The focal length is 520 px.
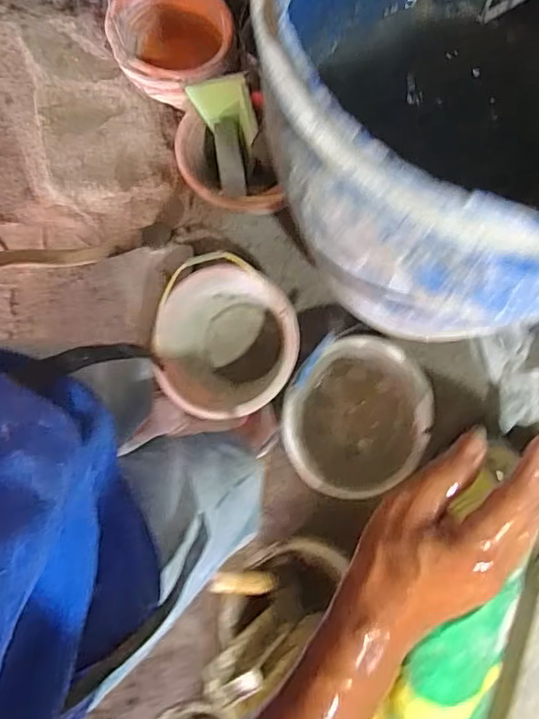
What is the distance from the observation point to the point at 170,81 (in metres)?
1.053

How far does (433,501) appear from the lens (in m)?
0.331

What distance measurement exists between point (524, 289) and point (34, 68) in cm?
134.3

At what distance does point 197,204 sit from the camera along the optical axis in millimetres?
1269

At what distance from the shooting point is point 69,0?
4.181ft

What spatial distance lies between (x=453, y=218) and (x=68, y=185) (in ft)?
3.749

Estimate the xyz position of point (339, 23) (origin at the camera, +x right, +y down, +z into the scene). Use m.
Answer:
(0.094, -0.466, 0.624)

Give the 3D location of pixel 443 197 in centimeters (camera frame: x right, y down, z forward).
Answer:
(11.0, -10.4, 30.1)

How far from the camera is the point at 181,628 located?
1.305 metres

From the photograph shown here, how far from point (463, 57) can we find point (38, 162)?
1.000 meters

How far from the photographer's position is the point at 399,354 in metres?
1.048

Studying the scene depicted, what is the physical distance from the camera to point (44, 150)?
1227 mm

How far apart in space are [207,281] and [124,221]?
352mm

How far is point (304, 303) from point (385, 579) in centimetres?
96.8

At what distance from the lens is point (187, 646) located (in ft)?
4.388

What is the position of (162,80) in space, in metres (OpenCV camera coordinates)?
(-0.228, -0.609, 1.062)

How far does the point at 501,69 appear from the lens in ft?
2.109

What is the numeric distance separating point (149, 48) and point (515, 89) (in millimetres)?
926
